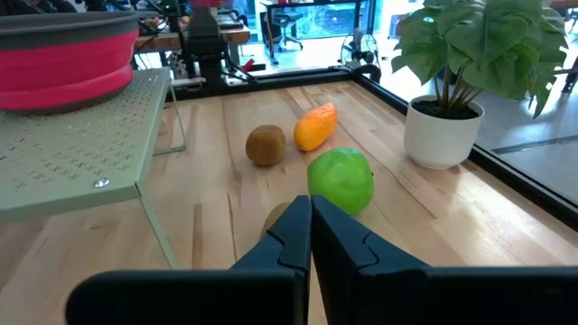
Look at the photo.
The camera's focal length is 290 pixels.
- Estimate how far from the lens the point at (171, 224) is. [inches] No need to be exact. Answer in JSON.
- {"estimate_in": 14}
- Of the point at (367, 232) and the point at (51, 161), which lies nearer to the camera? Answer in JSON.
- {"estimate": "point at (367, 232)"}
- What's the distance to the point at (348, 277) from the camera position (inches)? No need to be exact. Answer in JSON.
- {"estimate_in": 3}
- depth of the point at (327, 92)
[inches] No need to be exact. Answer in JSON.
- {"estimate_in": 28}
